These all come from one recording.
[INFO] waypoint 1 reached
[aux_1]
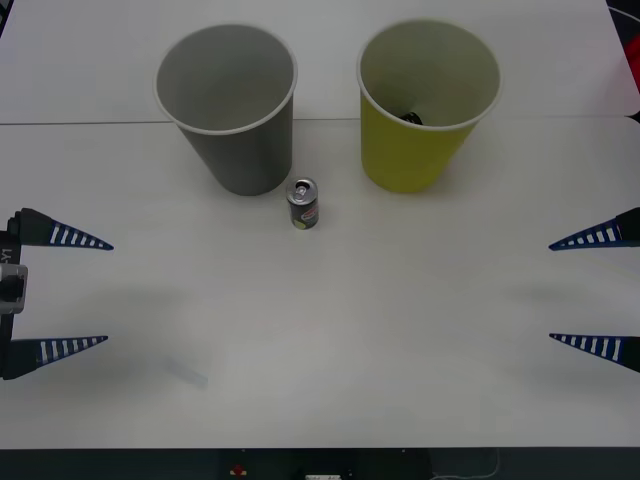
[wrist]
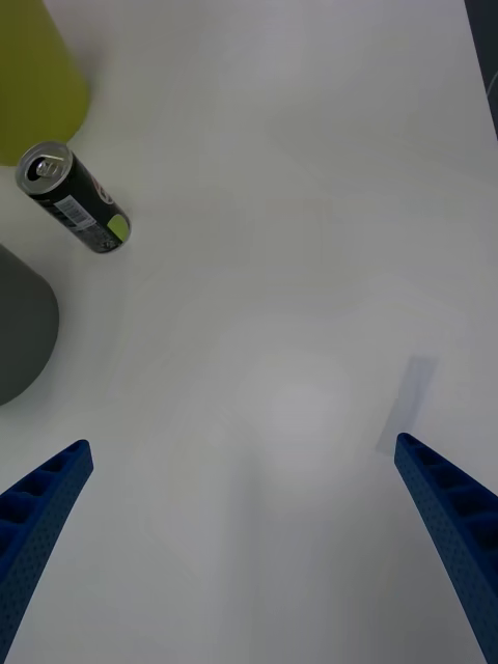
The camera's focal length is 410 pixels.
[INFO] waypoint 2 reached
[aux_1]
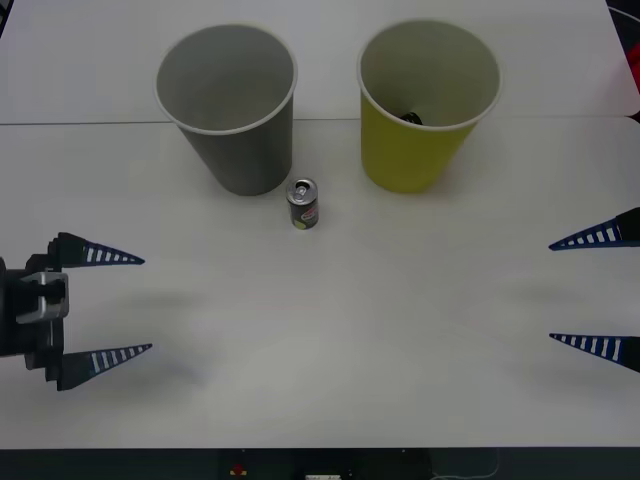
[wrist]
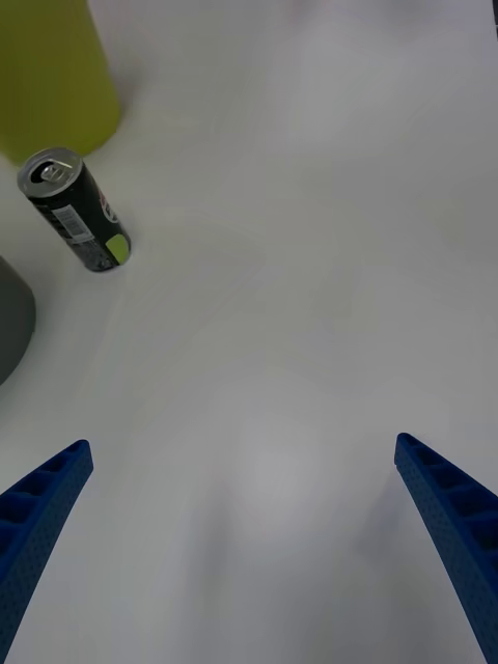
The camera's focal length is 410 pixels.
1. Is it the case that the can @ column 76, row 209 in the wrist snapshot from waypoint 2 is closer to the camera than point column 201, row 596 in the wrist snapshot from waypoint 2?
No.
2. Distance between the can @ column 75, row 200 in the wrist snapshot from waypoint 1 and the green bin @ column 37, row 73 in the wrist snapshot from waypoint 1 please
7.1 inches.
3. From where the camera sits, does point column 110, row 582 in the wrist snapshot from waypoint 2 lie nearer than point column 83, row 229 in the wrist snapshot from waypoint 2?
Yes.
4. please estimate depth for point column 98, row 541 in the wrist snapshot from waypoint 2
11.3 inches.
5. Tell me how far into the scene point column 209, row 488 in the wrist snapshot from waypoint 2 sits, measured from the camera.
11.5 inches.
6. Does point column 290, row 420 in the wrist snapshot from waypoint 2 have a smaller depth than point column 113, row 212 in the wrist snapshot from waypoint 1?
Yes.
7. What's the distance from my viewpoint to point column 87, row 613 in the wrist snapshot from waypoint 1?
12.7 inches.
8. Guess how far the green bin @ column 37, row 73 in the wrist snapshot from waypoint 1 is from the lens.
16.2 inches.
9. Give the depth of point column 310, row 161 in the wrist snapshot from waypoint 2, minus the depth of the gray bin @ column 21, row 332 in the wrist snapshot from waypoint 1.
2.2 inches.
